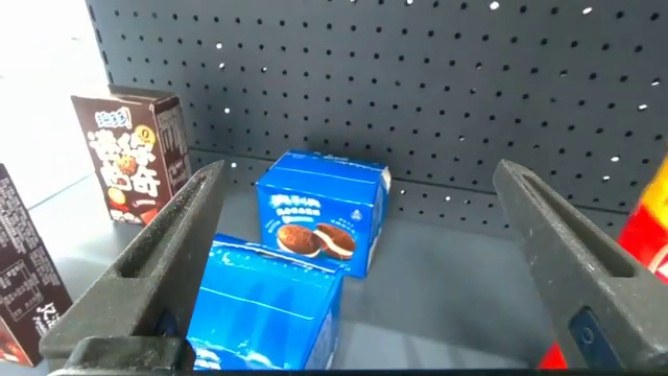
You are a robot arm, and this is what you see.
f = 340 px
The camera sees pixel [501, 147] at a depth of 35.7 centimeters.
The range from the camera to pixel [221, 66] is 38.1 centimeters.
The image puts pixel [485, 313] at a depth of 30.8 centimeters.
